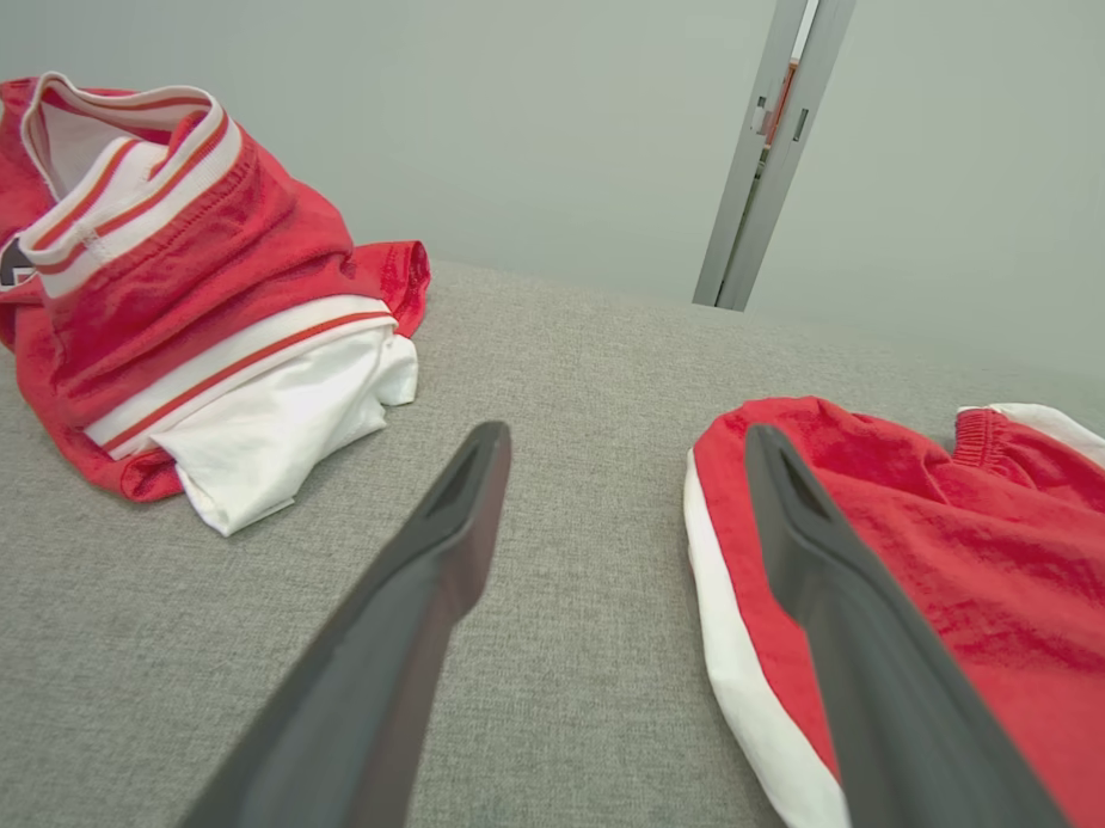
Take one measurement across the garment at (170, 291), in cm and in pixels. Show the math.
Physical span ~ 14.0 cm
Edge pixels: (59, 448), (268, 154)
Span in pixels = sqrt((268 - 59)**2 + (448 - 154)**2) = 361 px
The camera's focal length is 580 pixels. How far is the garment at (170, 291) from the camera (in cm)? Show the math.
Depth = focal length * physical span / span in pixels = 580 * 14.0 / 361 = 22.5 cm
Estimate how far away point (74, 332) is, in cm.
19.9
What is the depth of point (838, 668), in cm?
7.0
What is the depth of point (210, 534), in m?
0.207
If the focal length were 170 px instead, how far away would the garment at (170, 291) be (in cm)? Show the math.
Depth = focal length * physical span / span in pixels = 170 * 14.0 / 361 = 6.6 cm
